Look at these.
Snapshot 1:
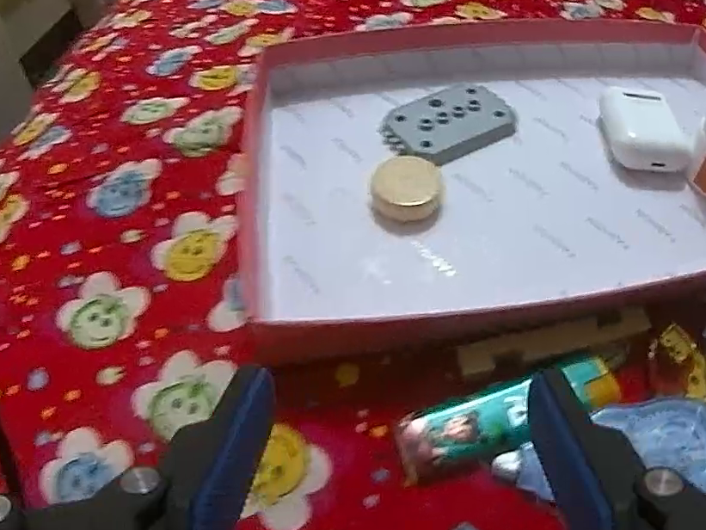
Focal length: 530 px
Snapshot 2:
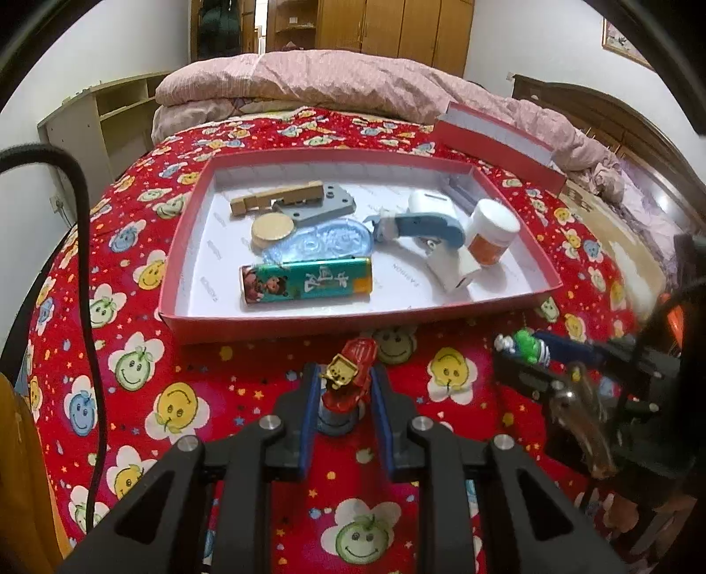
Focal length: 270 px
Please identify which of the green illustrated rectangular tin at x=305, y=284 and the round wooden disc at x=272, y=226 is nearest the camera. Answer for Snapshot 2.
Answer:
the green illustrated rectangular tin
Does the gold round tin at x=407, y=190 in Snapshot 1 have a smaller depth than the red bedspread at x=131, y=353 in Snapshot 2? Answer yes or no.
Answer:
no
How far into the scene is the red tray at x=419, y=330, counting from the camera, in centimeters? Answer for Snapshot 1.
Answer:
17.3 cm
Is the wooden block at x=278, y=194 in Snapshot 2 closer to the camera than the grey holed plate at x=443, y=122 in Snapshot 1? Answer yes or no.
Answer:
yes
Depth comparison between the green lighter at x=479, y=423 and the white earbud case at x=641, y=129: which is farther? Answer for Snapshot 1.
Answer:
the white earbud case
